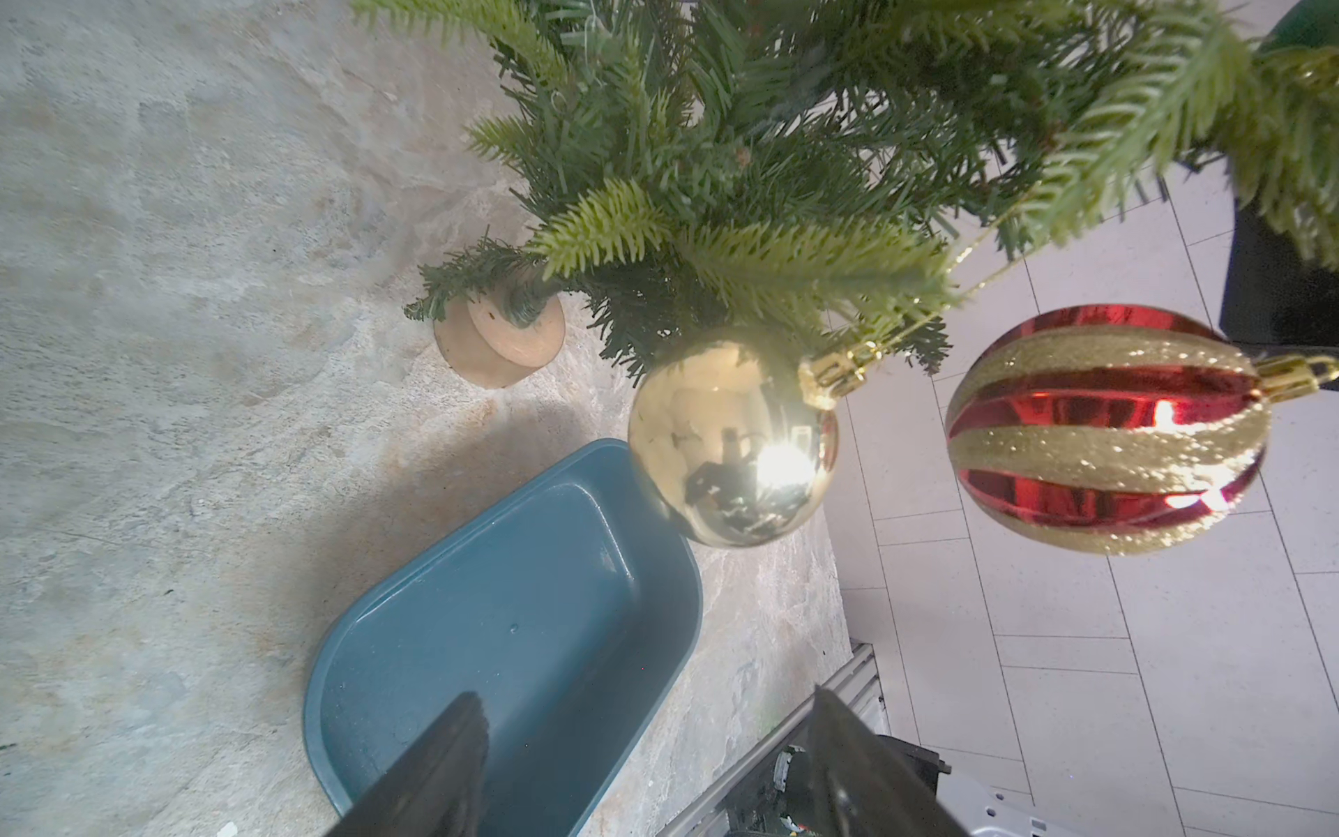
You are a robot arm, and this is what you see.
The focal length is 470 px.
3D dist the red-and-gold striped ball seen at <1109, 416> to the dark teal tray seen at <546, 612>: 31.2 cm.
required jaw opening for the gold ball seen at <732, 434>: 4.8 cm.
